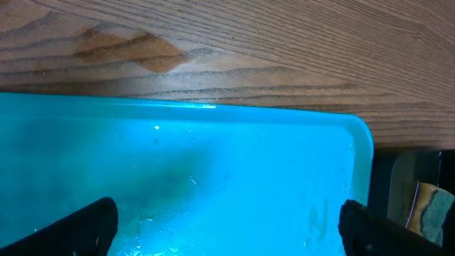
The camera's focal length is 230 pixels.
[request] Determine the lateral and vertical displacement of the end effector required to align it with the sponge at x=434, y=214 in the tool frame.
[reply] 29.0 centimetres to the right and 17.8 centimetres down.
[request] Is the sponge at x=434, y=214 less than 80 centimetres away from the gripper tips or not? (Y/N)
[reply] Y.
